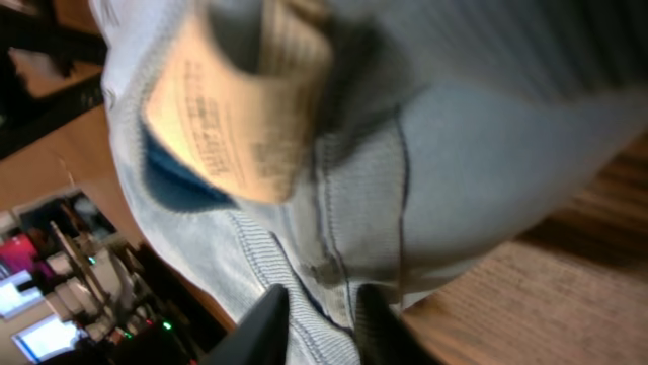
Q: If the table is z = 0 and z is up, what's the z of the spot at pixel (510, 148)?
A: 15 mm.
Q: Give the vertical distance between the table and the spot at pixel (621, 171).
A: 0 mm.
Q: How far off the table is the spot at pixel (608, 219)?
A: 0 mm.
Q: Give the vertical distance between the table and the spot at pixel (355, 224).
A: 32 mm.
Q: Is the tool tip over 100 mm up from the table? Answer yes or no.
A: No.
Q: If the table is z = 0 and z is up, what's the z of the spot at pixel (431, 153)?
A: 22 mm.
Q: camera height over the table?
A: 89 mm.
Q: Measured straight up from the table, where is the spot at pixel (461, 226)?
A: 18 mm.
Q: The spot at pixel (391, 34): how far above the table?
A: 25 mm.
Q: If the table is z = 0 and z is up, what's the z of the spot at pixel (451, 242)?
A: 18 mm.
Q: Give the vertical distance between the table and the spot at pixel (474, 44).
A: 19 mm.
